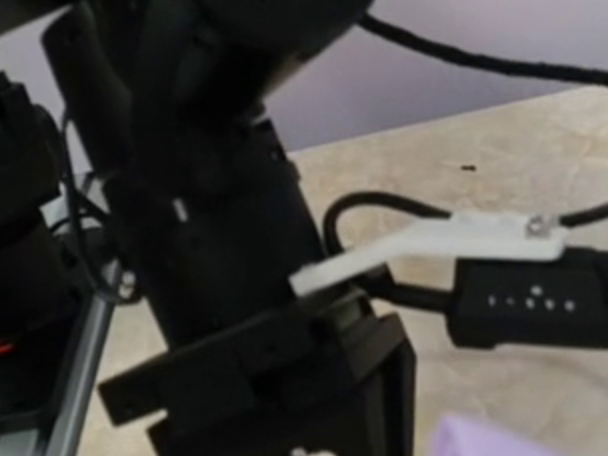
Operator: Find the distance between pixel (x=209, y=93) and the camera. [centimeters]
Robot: 25.3 cm from the camera.
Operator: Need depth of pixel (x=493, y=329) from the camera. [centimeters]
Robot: About 27.0 cm from the camera.
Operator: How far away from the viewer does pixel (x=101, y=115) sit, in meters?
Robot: About 0.291 m.
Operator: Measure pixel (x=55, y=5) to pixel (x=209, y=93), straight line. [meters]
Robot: Around 0.076 m.
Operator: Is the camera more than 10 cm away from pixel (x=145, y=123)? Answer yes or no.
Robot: Yes
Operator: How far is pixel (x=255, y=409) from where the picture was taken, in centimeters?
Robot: About 27.2 cm.
